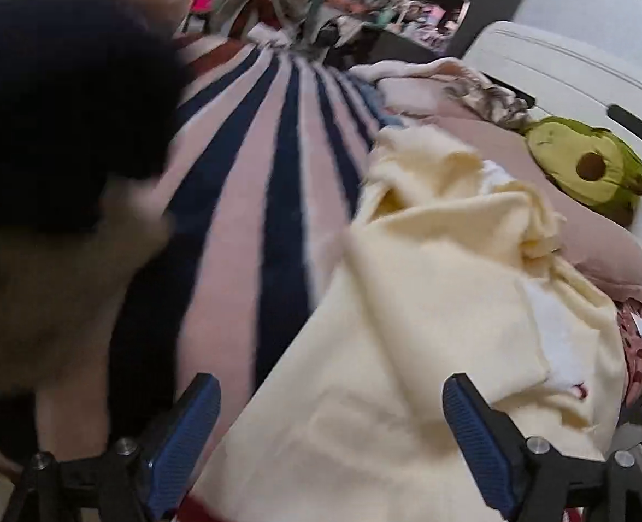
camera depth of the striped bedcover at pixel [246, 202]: 254 millimetres.
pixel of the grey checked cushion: Can't see any grey checked cushion.
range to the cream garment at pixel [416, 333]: 196 millimetres.
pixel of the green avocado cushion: [585, 164]
